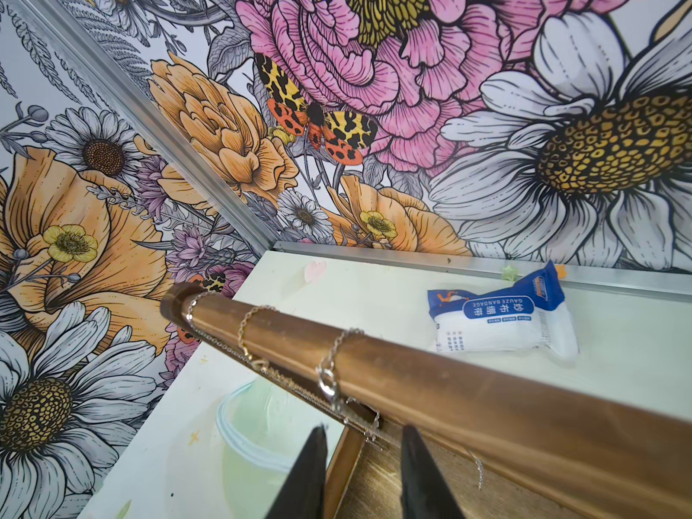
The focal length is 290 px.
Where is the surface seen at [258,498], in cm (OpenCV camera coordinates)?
(-10.1, 26.1, 33.7)

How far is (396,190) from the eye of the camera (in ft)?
1.259

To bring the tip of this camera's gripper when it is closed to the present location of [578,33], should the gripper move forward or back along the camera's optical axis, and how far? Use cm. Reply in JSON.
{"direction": "forward", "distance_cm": 9.2}

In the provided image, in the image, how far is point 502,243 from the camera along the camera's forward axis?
35.6cm

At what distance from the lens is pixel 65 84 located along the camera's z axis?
48.2 cm

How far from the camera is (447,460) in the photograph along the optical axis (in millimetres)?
258

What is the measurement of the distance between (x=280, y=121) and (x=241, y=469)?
0.425 metres

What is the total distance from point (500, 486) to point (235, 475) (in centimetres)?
31.7

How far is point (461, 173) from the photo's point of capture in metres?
0.311

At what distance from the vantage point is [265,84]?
364 mm

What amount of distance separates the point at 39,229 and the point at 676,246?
797mm

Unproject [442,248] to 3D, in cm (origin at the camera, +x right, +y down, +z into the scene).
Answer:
(14.6, -1.5, 42.9)

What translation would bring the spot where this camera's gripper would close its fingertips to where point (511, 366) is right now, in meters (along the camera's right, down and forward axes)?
(0.162, 0.047, 0.188)

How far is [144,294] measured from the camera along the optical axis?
0.572m

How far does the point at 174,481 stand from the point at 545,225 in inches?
22.77

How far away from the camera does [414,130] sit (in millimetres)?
303

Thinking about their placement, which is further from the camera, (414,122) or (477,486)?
(414,122)

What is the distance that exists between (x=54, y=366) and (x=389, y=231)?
22.66 inches

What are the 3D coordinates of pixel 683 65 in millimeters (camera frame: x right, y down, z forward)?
(207, -110, 170)

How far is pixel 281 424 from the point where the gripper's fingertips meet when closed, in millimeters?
338

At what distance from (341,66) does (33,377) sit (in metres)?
0.619

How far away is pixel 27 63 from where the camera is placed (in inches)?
17.88

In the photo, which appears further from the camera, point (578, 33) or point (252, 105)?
point (252, 105)

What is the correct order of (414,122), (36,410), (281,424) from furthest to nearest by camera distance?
1. (36,410)
2. (281,424)
3. (414,122)

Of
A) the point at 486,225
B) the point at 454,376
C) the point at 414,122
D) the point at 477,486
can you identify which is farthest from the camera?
the point at 486,225

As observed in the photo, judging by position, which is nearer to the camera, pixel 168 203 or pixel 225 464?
pixel 225 464

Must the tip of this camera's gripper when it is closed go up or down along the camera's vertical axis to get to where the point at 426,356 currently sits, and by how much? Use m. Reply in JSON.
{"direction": "up", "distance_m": 0.031}
